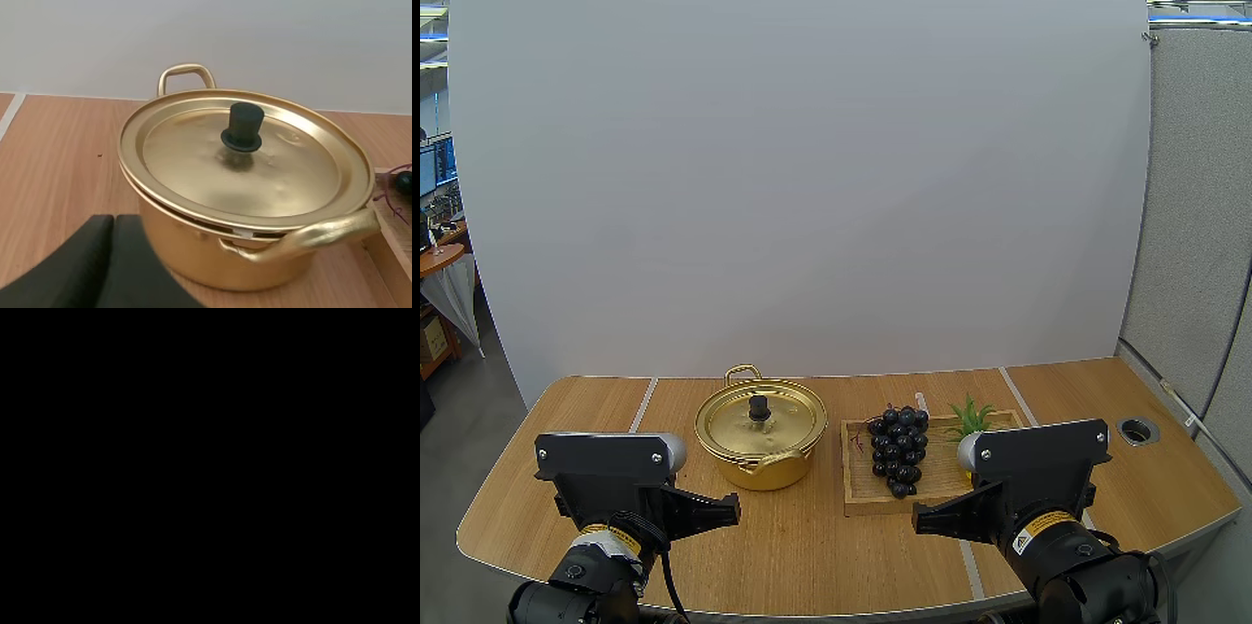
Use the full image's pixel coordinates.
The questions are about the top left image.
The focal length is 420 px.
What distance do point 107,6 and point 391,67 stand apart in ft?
1.068

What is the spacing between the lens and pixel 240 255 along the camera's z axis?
0.774 ft

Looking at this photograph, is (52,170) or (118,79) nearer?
(52,170)

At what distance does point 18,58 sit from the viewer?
448 millimetres

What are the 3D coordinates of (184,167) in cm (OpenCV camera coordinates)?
(-1.4, 0.9, 27.0)

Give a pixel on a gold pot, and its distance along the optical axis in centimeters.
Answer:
(246, 196), 25.3 centimeters

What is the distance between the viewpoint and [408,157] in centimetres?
45.5

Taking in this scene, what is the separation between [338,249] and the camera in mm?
330

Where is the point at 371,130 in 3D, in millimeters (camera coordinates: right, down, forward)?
(185, -28, 494)

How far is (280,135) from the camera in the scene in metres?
0.317

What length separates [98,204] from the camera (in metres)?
0.336

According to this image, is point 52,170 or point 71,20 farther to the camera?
point 71,20

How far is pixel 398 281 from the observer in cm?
29.3

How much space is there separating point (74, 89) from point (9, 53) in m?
0.080

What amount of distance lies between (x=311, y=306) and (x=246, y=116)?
129mm

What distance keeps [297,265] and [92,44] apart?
31.3 centimetres

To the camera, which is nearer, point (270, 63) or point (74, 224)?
point (74, 224)

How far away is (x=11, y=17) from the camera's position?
0.420 meters
